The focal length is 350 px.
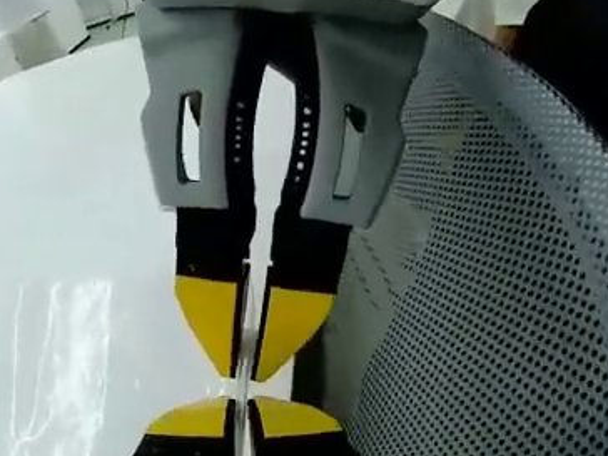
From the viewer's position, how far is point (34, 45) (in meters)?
2.671

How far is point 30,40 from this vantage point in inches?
102.77

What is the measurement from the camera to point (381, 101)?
0.096m

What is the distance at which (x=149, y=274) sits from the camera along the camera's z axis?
0.813 ft

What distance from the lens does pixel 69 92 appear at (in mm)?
511

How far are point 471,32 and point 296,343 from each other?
0.600 ft

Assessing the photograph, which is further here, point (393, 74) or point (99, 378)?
point (99, 378)

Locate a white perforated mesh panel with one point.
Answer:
(528,383)

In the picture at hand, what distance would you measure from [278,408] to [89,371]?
0.174 metres

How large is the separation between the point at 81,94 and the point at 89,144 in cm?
20.8

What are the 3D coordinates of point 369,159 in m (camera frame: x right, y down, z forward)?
(0.020, -0.020, 0.102)

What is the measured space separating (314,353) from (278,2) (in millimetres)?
200

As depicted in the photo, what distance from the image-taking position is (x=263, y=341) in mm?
121

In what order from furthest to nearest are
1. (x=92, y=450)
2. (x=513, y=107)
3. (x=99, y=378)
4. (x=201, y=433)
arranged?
(x=99, y=378), (x=92, y=450), (x=513, y=107), (x=201, y=433)

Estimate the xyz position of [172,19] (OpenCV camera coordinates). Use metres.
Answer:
(-0.034, -0.059, 0.082)

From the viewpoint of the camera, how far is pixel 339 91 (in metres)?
0.094

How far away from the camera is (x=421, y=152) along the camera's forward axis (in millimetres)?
197

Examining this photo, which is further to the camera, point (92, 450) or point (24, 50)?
point (24, 50)
